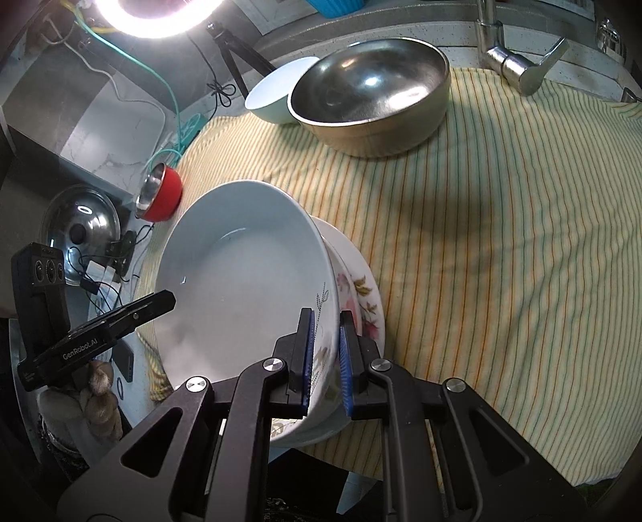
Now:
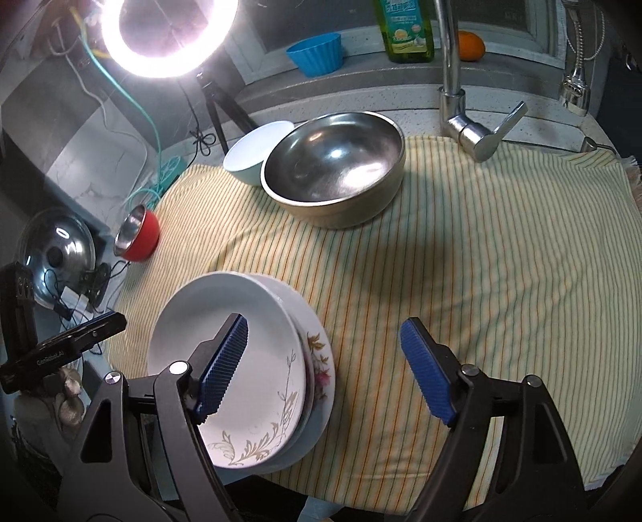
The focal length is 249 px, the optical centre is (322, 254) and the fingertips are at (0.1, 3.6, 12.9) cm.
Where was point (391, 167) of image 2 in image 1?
[435, 88]
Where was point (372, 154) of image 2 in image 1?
[411, 80]
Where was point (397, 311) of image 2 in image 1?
[453, 251]
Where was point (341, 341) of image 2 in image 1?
[390, 286]
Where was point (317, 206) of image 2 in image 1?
[356, 124]
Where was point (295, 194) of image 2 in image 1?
[328, 120]
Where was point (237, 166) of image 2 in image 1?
[261, 102]
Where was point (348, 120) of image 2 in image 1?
[382, 45]
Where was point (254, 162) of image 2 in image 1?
[280, 96]
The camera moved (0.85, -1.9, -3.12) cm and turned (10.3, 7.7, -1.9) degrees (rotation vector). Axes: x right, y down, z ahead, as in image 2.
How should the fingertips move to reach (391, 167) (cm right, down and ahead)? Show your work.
In image 1: (435, 88)
Lens distortion: too large to triangulate
Estimated depth ≈ 18.6 cm
Right of the camera ≈ 5.6 cm
Down from the camera ≈ -6.9 cm
From the fingertips = (right, down, depth) - fingertips = (5.6, -6.9, 18.6) - (0.1, 3.6, 12.9) = (5.5, -10.5, 5.7) cm
Between the fingers? no
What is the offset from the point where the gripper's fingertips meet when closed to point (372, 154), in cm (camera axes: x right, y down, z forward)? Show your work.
In image 1: (411, 80)
Lens distortion: too large to triangulate
Estimated depth ≈ 24.6 cm
Right of the camera ≈ 5.3 cm
Down from the camera ≈ -10.6 cm
From the fingertips = (right, down, depth) - fingertips = (5.3, -10.6, 24.6) - (0.1, 3.6, 12.9) = (5.2, -14.2, 11.7) cm
Between the fingers? no
